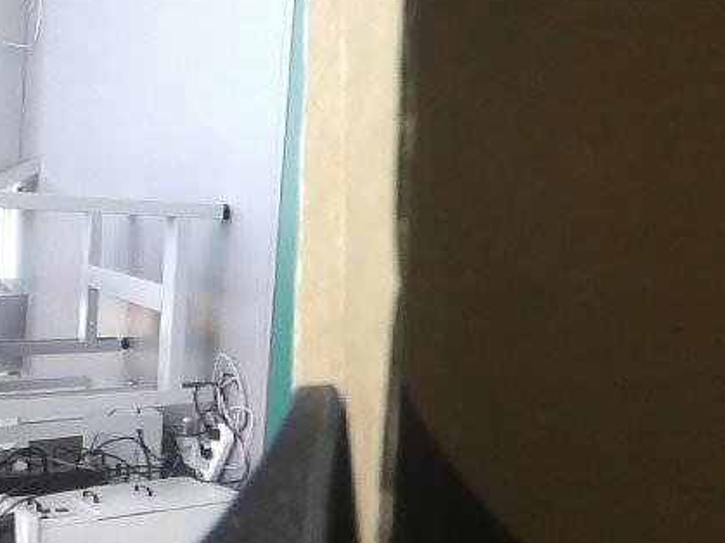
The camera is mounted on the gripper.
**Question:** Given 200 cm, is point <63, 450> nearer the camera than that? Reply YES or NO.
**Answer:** NO

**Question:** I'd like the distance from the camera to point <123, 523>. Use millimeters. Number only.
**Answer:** 2464

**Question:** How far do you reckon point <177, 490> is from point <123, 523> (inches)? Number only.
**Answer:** 13.3

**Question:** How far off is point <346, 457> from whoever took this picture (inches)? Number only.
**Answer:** 4.1

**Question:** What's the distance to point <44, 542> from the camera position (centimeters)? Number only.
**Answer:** 231.6

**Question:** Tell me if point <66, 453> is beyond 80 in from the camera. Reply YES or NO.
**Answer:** YES

